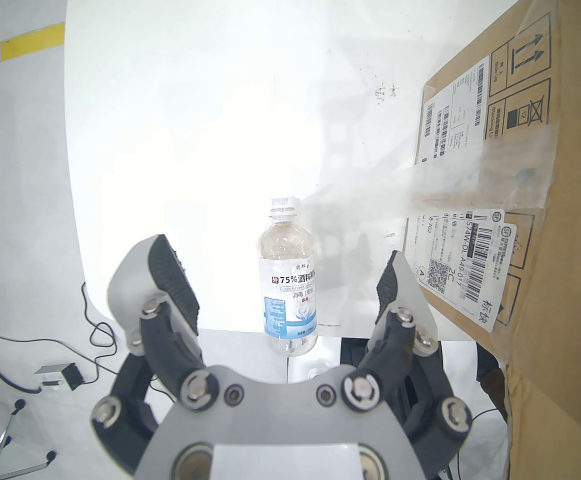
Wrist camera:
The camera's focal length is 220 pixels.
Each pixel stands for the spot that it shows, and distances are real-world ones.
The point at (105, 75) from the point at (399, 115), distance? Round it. 36 cm
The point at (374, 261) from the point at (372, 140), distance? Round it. 15 cm
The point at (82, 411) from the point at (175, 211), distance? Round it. 166 cm
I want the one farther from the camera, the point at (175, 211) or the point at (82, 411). the point at (82, 411)
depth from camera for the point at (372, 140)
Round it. 25 cm
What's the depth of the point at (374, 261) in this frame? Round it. 28 cm
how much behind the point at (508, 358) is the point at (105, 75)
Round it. 12 cm
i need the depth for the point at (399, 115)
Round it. 25 cm
